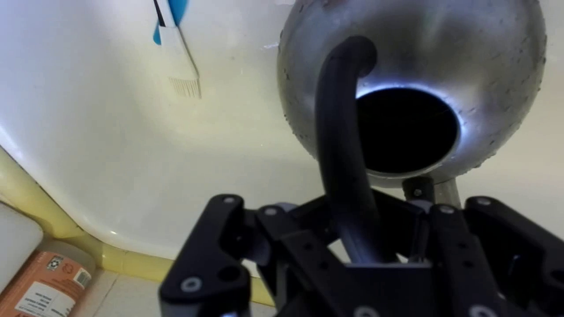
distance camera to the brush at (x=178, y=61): 0.352 metres.
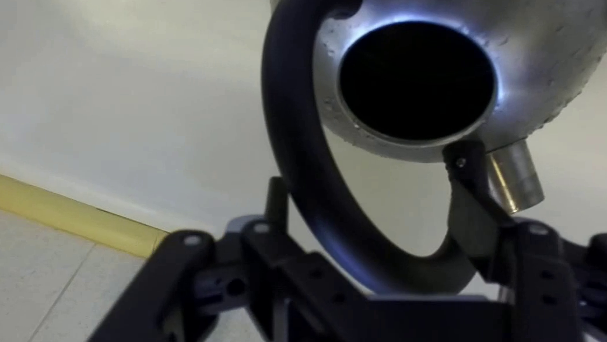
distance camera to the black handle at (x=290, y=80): 0.140 metres.
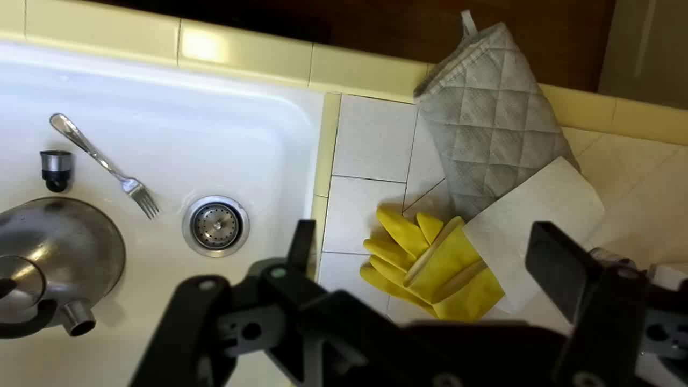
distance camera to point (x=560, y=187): 0.485 metres.
